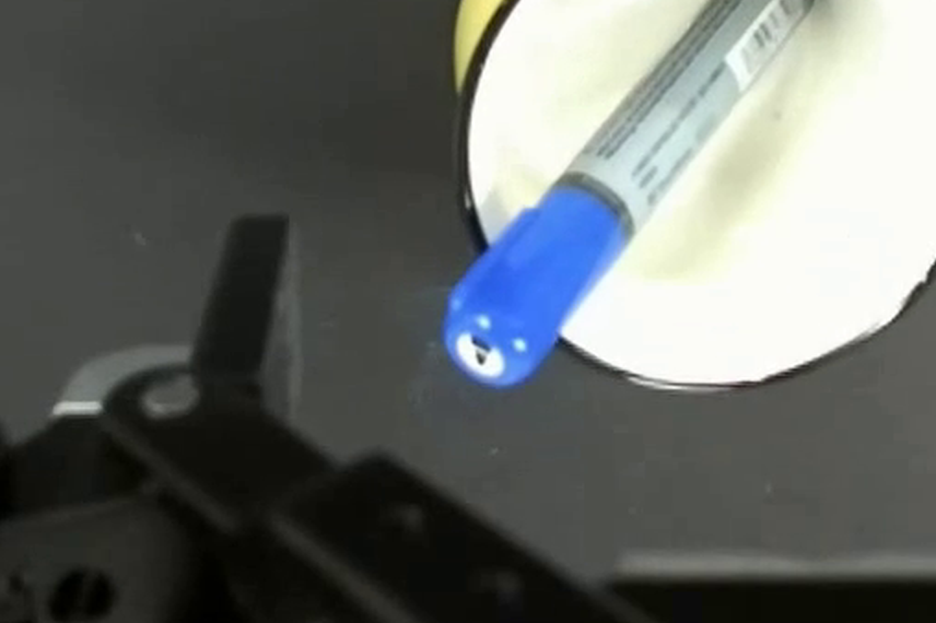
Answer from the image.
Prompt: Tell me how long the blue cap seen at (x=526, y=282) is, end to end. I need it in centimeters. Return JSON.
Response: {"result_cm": 4.0}

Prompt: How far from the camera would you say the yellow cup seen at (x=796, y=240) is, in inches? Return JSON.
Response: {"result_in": 10.6}

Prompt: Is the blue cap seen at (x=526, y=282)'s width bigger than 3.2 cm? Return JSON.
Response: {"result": false}

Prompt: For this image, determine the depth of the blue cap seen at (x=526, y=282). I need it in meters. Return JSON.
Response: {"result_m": 0.230}

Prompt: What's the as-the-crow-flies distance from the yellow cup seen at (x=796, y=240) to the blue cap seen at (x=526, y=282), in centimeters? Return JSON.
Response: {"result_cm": 7.0}

